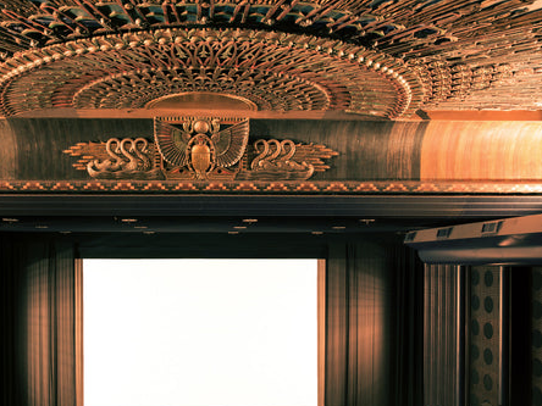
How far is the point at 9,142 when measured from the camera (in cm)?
500

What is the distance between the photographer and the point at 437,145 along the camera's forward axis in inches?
232

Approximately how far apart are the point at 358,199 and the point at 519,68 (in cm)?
285

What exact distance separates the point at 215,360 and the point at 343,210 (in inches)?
266

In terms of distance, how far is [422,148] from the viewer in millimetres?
5894

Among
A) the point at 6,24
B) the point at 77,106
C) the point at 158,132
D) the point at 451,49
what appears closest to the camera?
the point at 6,24

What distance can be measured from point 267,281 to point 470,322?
14.2 feet

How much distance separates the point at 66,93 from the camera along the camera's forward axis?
3.07 m

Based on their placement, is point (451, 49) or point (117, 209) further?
point (117, 209)

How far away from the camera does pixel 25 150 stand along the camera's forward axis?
5078 millimetres

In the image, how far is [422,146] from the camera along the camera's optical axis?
5.89m

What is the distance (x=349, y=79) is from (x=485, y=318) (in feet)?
25.3

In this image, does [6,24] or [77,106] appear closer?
[6,24]

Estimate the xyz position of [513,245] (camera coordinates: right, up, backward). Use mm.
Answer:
(2910, -518, -6147)

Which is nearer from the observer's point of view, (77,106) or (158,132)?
(77,106)

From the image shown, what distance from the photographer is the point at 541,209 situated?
6.55 meters

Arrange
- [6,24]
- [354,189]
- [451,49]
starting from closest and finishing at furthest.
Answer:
[6,24] → [451,49] → [354,189]

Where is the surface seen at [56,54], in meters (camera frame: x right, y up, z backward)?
(-1.16, 0.81, -2.32)

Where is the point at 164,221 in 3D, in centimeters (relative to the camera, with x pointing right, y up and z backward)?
(-173, -29, -720)

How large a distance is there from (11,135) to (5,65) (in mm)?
2861

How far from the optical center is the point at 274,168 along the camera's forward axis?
219 inches

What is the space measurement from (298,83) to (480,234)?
481 cm

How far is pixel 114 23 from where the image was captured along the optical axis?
215 cm
